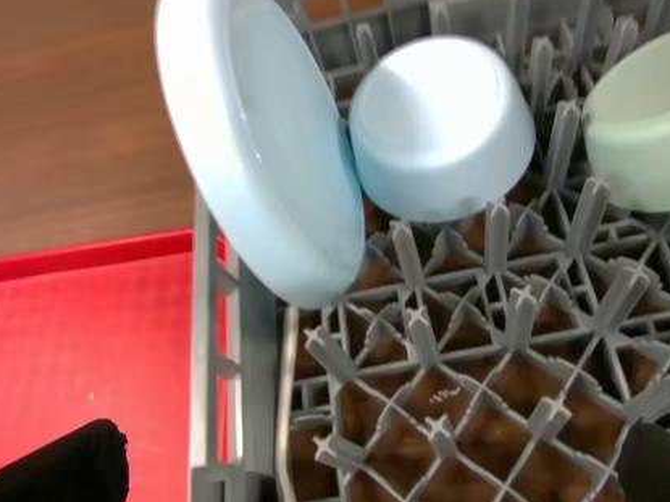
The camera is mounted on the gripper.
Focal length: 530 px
> Range to the grey pegged dishwasher rack at pixel (507,372)?
316 mm
> Range to pixel (105,65)?
567 mm
> Range to pixel (233,375)?
291 mm
> Range to pixel (89,34)?
593 mm
> Range to pixel (630,12)?
386 mm
